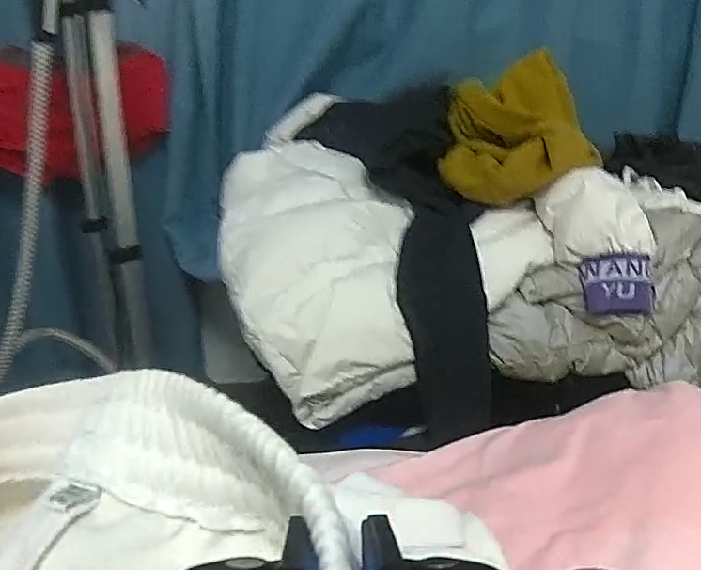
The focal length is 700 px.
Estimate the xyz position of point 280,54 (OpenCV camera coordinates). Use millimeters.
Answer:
(-129, -439, 1269)

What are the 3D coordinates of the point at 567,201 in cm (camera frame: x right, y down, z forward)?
(29.6, -11.9, 92.6)

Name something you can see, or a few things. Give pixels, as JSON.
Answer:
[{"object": "ribbed waistband", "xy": [218, 432]}]

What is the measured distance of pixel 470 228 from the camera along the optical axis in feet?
3.137

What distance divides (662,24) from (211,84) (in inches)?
36.29

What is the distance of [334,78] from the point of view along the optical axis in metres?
1.309

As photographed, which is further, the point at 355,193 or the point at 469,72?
the point at 469,72

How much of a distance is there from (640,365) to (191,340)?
0.908 m

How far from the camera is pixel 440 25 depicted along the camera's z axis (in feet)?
4.184

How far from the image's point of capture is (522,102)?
105.9cm

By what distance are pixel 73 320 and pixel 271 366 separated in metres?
0.686

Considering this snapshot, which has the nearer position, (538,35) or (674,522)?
(674,522)

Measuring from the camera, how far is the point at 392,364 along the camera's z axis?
869 millimetres

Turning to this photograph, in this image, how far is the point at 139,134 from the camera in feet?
4.098

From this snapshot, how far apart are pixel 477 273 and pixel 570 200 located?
0.170m

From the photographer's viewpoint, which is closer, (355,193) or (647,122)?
(355,193)

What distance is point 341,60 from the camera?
1.296m

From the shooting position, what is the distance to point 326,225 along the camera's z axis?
98.8cm
